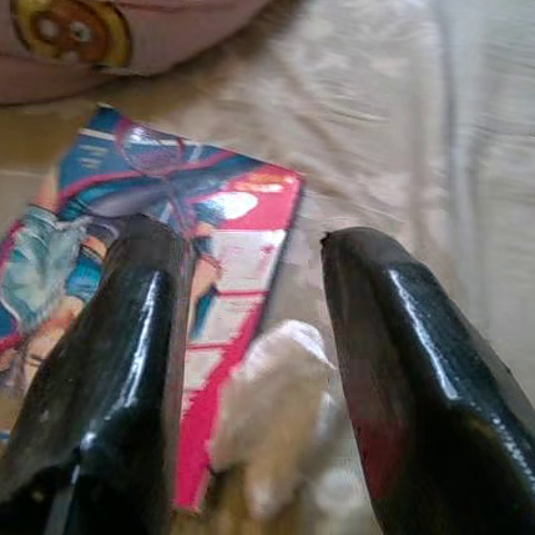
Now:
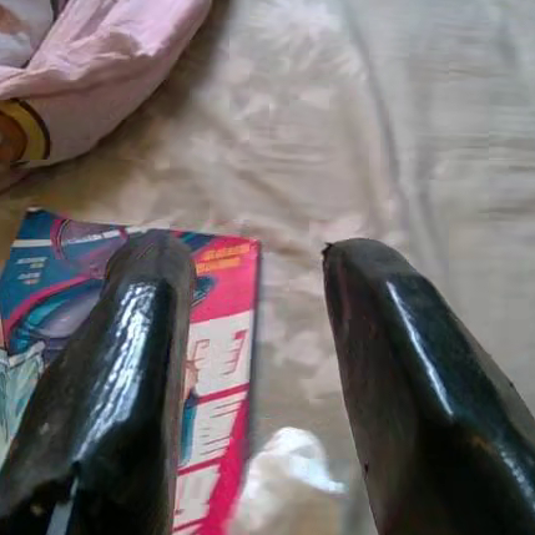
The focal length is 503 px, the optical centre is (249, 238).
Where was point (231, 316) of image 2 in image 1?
[264, 231]
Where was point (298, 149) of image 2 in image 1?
[360, 106]
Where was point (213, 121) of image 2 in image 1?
[284, 69]
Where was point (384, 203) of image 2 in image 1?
[434, 164]
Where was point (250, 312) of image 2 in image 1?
[282, 233]
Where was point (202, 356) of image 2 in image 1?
[230, 259]
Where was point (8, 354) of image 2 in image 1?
[57, 219]
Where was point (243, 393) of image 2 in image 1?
[261, 298]
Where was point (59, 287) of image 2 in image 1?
[113, 176]
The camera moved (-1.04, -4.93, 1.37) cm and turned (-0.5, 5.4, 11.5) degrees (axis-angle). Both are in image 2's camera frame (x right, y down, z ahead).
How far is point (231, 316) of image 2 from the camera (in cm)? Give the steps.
Same point in image 1: (264, 231)
Lens distortion: small
With the camera's turn undone = (264, 231) rotated by (0.5, -5.4, -11.5) degrees = (215, 229)
Disparity in y = 229 − 316 = -87 px
Pixels from centre = 229 − 238 = -9 px
Depth = (focal length × move down − pixels from centre × move ahead) ÷ disparity = (503 × (-4.93) − (-9) × 1.37) ÷ (-87) = (-2479.79 − (-12.33)) ÷ (-87) = -2467.46 ÷ (-87) = 28.4 cm
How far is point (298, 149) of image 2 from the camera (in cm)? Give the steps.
Same point in image 1: (360, 106)
Lens distortion: small
With the camera's turn undone = (360, 106) rotated by (0.5, -5.4, -11.5) degrees = (283, 89)
Disparity in y = 89 − 149 = -60 px
Pixels from centre = 89 − 238 = -149 px
Depth = (focal length × move down − pixels from centre × move ahead) ÷ disparity = (503 × (-4.93) − (-149) × 1.37) ÷ (-60) = (-2479.79 − (-204.13)) ÷ (-60) = -2275.66 ÷ (-60) = 37.9 cm
